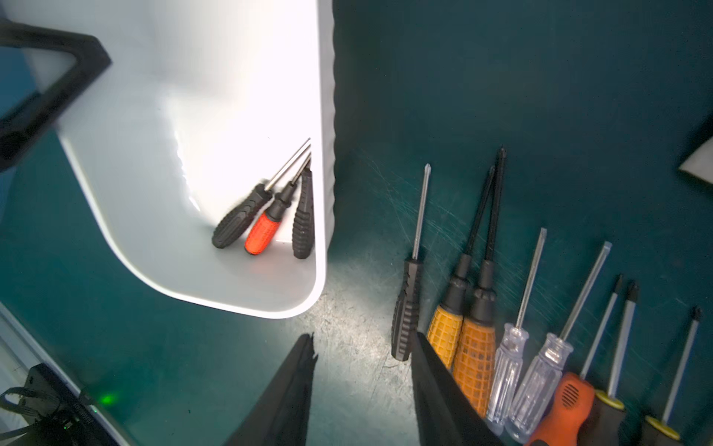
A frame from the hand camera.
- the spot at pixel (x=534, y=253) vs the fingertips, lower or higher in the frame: higher
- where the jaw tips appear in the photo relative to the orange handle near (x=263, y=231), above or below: below
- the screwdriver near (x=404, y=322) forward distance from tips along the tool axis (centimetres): 7.5
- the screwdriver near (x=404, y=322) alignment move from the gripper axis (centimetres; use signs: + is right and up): 3.2, -6.4
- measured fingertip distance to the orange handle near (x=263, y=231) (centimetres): 14.3
